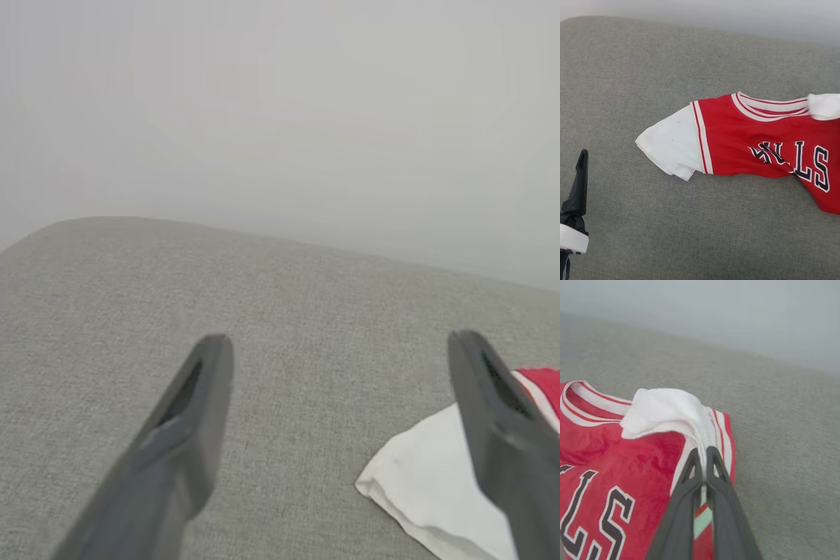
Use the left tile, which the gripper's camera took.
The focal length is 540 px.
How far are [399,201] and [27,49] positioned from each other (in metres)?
0.444

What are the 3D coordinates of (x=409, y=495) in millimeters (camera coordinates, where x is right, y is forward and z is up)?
(61, 253, -102)

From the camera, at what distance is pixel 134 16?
57.3cm

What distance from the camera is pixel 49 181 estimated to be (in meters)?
0.696

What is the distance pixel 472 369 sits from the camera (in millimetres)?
86

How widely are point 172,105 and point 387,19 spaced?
25.0 cm

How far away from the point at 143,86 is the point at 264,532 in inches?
19.97

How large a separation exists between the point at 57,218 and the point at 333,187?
35.7 cm

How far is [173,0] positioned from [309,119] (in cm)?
18.1

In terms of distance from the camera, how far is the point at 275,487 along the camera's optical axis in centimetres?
26.3

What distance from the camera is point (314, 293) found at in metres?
0.412

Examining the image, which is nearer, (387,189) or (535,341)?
(535,341)

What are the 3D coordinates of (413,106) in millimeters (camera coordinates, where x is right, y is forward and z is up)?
(140, 559, 183)

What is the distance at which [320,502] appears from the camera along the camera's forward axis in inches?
10.07

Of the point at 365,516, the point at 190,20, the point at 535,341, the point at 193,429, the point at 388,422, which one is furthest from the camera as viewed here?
the point at 190,20

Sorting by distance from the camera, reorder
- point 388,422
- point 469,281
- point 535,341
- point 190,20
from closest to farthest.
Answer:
point 388,422 → point 535,341 → point 469,281 → point 190,20

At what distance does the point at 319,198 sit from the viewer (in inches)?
24.89

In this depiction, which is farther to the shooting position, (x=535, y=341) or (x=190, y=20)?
(x=190, y=20)

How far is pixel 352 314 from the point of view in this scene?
1.276 feet

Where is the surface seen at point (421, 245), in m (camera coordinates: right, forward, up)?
(0.169, 0.637, 0.041)

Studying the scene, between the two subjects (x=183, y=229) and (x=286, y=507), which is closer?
(x=286, y=507)

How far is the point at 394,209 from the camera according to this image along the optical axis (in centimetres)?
62.2

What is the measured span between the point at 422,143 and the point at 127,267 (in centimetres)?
33.6
